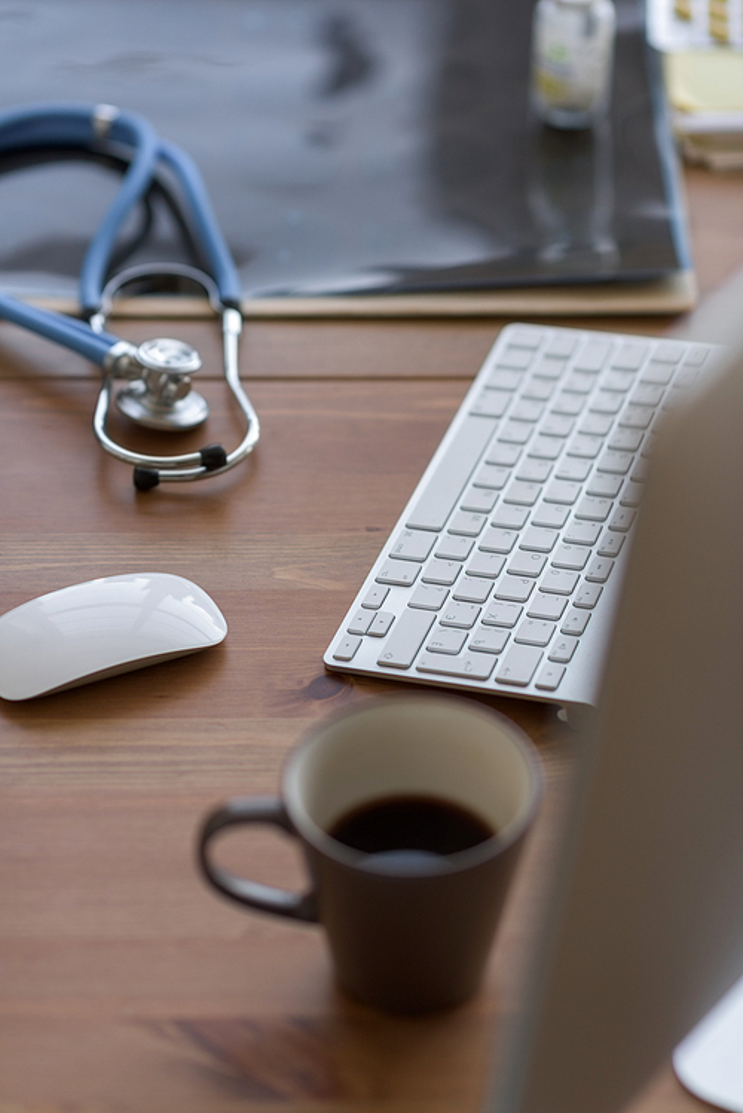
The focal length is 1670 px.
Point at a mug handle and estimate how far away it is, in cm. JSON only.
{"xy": [244, 883], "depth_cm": 64.2}
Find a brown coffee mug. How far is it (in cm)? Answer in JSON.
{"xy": [397, 843], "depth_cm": 64.9}
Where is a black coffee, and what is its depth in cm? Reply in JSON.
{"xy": [410, 826], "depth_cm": 65.3}
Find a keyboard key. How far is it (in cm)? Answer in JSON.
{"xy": [451, 476], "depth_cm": 91.3}
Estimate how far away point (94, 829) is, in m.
0.729
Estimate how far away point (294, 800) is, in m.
0.622
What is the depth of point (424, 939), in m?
0.621
